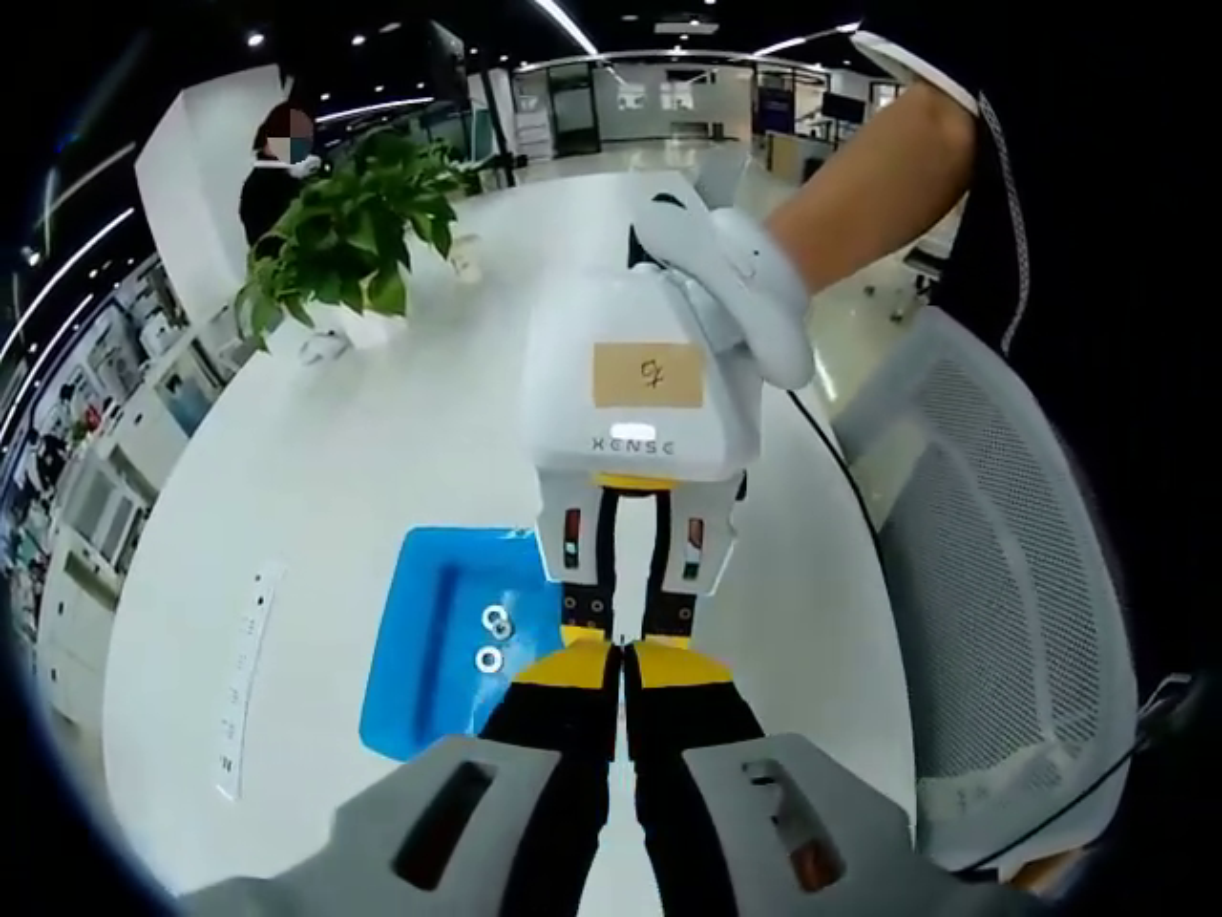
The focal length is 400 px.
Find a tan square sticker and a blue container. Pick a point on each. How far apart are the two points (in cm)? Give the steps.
Tan square sticker: pixel (634, 373), depth ~ 9.3 cm
Blue container: pixel (426, 692), depth ~ 23.4 cm
Gap in the image plane ~ 23.7 cm
Depth gap = 23.4 - 9.3 = 14.1 cm
Distance = sqrt(gap in the image plane**2 + depth gap**2) = sqrt(23.7**2 + 14.1**2) = 27.6 cm
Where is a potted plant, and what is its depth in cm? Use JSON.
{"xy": [333, 253], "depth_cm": 37.9}
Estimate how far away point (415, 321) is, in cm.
59.8
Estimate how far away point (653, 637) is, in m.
0.17
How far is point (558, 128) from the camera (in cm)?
437.9
